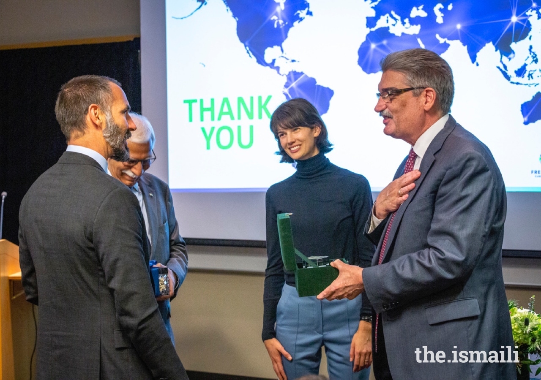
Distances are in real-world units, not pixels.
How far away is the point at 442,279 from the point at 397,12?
1.92 metres

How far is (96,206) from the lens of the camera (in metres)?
1.39

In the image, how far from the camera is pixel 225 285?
140 inches

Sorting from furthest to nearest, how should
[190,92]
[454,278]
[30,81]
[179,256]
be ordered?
[30,81]
[190,92]
[179,256]
[454,278]

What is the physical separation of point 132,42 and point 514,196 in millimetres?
2758

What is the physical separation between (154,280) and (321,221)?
0.69 m

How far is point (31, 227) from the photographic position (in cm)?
147

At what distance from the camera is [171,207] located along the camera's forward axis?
92.4 inches

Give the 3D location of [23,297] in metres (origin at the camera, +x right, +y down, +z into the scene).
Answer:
(-1.34, 0.58, 2.68)

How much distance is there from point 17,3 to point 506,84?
3778 mm

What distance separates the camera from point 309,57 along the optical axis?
9.96 feet

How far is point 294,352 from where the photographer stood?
195cm

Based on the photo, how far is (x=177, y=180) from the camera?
131 inches

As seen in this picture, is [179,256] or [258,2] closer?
[179,256]

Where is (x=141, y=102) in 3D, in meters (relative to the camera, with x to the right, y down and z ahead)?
(-0.90, -0.61, 3.47)

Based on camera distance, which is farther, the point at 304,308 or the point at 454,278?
the point at 304,308

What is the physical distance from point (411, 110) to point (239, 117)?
170 cm

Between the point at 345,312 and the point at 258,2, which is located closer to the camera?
the point at 345,312

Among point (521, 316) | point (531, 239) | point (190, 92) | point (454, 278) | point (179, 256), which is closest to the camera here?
point (454, 278)

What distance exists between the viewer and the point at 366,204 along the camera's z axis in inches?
80.3

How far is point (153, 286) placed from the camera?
178cm

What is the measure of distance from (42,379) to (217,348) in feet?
7.33

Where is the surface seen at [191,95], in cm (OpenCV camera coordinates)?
(-52, -63, 328)
